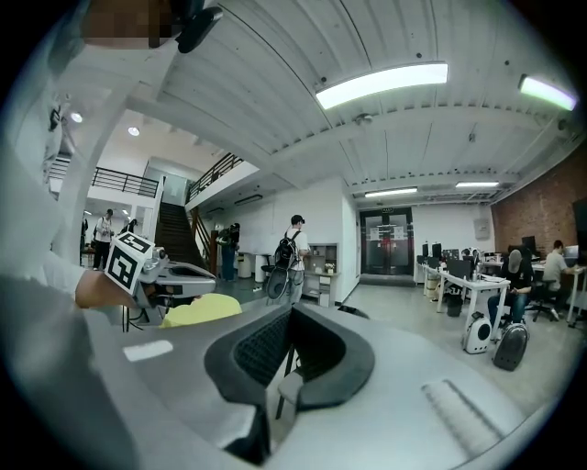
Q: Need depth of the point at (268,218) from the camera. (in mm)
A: 4027
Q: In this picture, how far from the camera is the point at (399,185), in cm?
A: 277.2
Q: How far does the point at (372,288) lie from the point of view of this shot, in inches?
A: 145.8
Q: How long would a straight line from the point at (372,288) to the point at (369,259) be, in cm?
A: 128.9
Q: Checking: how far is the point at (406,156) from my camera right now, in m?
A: 1.947
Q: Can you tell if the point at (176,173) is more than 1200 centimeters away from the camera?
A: No
